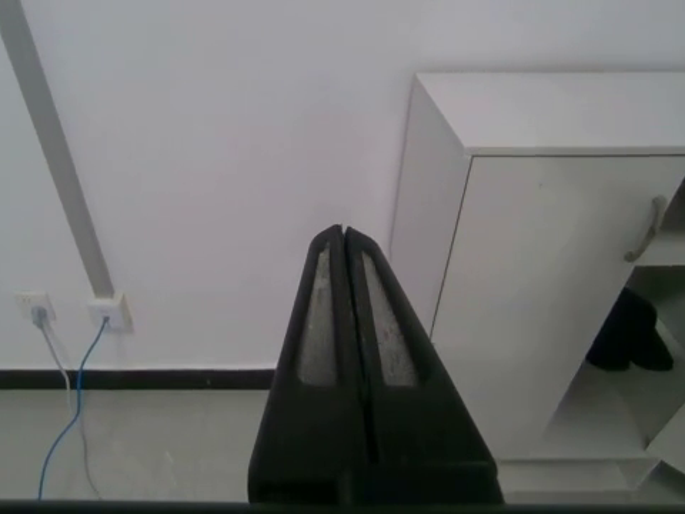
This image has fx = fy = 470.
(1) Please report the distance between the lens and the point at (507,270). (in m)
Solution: 0.67 m
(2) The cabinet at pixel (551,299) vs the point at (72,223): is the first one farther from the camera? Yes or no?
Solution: No
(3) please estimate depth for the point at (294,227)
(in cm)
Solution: 98 cm
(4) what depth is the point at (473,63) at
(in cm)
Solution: 81 cm
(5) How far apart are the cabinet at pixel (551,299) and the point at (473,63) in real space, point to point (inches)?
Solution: 16 in
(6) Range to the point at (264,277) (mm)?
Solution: 1055 mm
